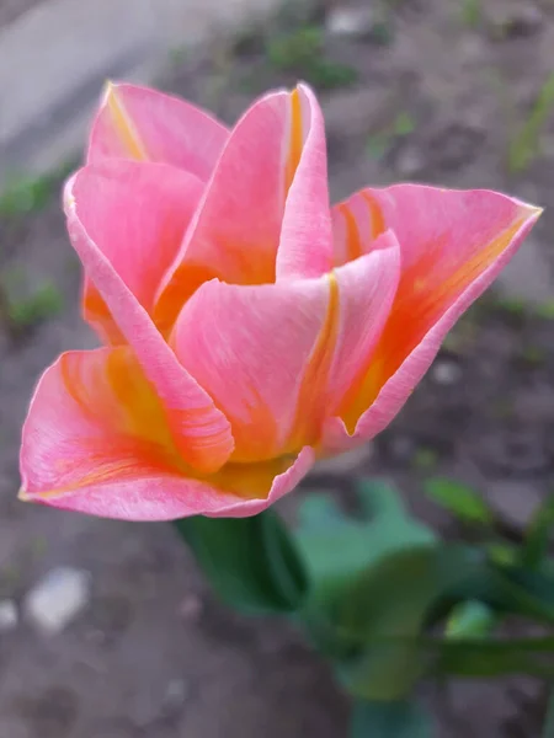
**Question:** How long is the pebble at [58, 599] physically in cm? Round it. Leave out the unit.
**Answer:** 3

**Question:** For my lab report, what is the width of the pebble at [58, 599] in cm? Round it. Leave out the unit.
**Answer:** 2

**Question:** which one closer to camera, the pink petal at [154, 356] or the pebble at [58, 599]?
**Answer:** pink petal

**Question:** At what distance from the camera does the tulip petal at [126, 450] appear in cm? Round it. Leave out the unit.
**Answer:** 19

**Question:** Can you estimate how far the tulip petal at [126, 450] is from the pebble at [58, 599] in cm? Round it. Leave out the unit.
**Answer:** 26

